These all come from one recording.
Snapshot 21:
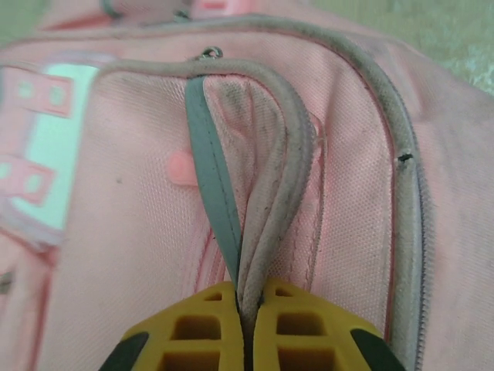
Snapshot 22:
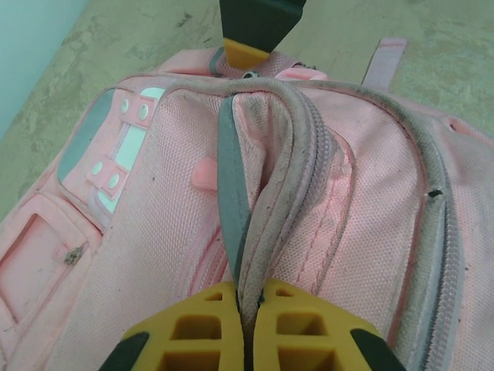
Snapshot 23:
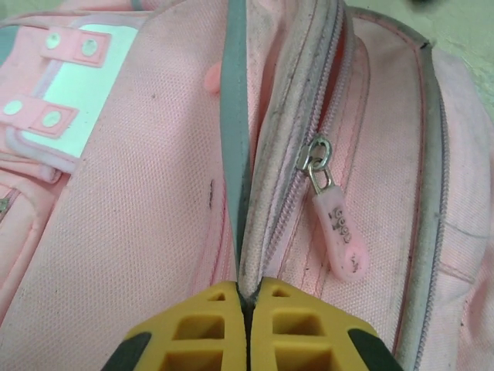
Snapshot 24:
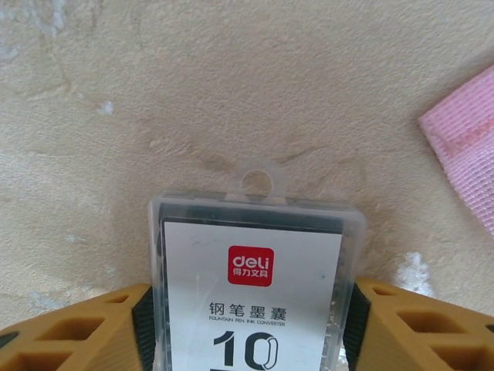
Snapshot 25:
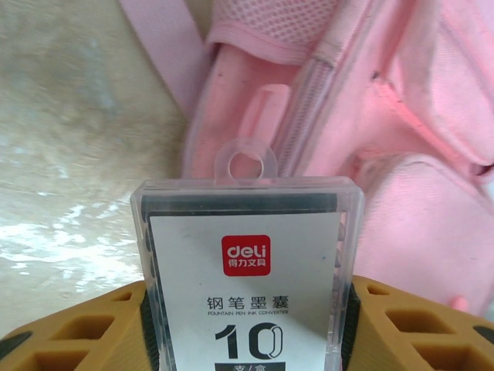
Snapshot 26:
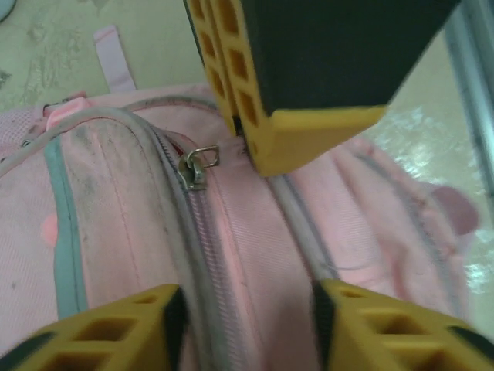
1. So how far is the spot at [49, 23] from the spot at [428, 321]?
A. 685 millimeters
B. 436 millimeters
B
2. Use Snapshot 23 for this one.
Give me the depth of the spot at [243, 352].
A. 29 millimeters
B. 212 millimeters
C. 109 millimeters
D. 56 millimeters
D
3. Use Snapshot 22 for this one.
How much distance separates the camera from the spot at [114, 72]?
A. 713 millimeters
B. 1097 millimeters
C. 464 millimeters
C
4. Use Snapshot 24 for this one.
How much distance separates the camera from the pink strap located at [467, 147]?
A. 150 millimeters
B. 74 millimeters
B
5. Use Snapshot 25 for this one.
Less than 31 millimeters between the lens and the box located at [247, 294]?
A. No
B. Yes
A
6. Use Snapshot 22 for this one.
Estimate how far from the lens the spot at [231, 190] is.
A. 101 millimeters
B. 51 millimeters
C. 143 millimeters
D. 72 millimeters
A
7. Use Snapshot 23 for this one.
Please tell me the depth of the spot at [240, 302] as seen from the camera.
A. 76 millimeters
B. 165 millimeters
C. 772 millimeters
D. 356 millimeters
A
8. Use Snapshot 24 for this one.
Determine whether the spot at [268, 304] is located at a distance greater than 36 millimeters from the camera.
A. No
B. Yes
B
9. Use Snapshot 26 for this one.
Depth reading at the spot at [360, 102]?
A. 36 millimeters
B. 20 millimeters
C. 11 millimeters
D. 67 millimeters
D
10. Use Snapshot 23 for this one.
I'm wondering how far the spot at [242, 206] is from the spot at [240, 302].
31 millimeters
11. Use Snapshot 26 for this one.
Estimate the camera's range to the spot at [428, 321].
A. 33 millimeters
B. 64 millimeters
B
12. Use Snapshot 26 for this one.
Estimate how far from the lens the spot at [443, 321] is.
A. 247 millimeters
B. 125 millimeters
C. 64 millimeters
C
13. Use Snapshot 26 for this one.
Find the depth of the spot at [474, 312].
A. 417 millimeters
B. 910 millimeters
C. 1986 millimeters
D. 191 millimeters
D
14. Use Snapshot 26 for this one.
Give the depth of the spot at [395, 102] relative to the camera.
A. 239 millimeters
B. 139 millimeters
A
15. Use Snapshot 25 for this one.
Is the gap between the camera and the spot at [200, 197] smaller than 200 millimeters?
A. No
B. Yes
B
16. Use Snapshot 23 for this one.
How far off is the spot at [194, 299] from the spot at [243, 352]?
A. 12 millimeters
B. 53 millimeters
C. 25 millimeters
C
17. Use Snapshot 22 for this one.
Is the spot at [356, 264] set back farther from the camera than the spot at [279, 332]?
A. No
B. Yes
B
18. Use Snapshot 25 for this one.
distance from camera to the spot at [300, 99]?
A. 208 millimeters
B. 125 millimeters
B
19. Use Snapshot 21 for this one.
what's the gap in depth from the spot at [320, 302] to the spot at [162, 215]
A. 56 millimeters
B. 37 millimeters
A
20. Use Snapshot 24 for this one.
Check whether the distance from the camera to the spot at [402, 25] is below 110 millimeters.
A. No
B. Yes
B
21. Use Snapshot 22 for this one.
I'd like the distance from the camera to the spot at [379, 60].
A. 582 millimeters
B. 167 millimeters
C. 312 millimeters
C
